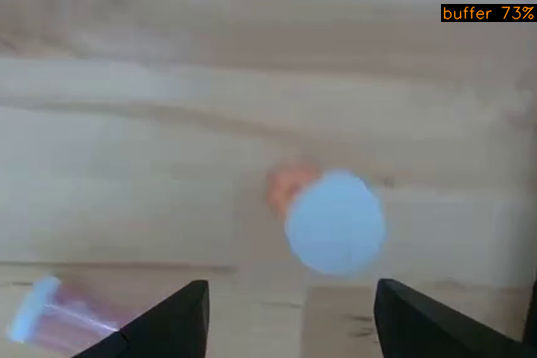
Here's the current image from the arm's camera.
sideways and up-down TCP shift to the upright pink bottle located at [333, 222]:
1 cm right and 2 cm up
